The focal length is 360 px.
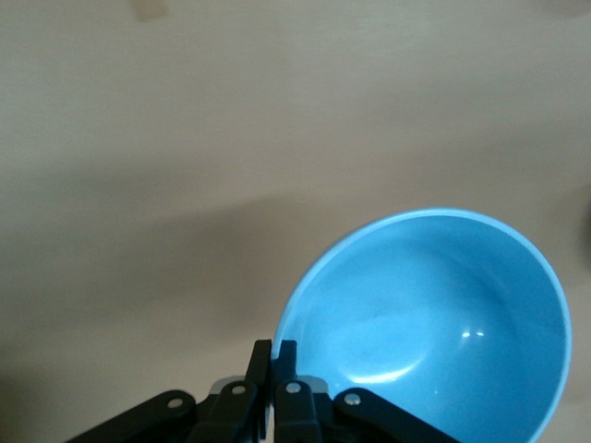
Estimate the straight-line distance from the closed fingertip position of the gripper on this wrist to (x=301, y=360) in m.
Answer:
0.012

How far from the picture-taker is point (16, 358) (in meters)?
0.337

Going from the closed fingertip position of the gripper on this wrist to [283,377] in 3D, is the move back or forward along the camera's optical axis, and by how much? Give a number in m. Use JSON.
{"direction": "back", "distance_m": 0.036}

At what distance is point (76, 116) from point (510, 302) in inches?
12.75

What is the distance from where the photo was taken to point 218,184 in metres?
0.322

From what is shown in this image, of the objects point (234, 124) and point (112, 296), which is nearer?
point (234, 124)

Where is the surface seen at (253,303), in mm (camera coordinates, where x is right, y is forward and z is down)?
(-46, 367, 80)

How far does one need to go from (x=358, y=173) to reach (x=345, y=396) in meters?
0.259

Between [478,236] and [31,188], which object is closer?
[478,236]

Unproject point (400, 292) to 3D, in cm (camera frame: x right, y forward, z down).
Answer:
(5.0, 17.5, 3.3)

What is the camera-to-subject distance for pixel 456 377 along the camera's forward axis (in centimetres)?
17.0

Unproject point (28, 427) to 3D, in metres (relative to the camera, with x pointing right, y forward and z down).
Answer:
(-0.275, 0.363, 0.206)

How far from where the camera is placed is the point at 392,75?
0.321 metres

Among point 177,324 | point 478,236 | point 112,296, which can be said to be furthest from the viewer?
point 177,324

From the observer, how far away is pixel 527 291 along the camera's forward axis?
0.510 feet

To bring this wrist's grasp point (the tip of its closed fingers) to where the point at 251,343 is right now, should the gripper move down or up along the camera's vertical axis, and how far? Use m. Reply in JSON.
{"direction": "down", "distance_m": 0.064}

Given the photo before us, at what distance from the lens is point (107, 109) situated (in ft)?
0.937

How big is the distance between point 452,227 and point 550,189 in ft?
1.032

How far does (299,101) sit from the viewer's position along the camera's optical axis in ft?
1.026

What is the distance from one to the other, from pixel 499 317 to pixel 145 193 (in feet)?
0.917

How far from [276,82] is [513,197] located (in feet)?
0.923

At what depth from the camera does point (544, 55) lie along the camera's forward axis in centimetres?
34.2

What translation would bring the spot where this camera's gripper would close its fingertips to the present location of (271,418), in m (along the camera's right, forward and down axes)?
(-0.007, 0.066, 0.063)

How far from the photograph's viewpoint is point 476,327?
0.173m

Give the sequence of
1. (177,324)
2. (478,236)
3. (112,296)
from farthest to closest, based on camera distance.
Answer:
(177,324)
(112,296)
(478,236)

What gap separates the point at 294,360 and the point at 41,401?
35.5 cm

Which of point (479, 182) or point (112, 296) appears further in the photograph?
point (479, 182)
